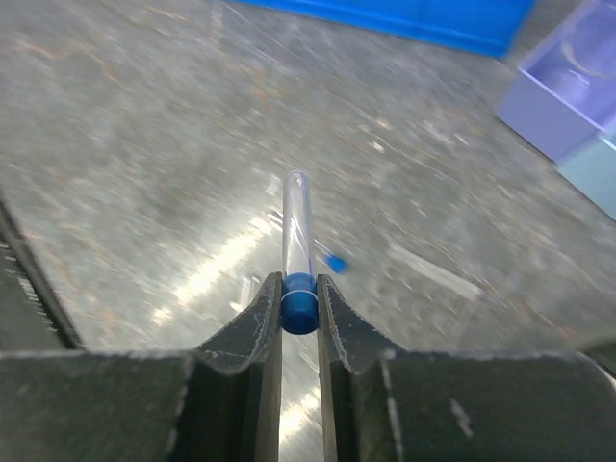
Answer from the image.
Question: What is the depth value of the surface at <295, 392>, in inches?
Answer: Roughly 13.2 inches.

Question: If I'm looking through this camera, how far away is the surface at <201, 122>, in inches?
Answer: The depth is 15.5 inches.

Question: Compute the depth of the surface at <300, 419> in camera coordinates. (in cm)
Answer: Maybe 33.2 centimeters.

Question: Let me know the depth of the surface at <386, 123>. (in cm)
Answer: Looks like 36.2 centimeters.

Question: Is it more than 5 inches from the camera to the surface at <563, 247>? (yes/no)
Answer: yes

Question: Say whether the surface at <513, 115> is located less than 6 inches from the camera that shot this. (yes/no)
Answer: no

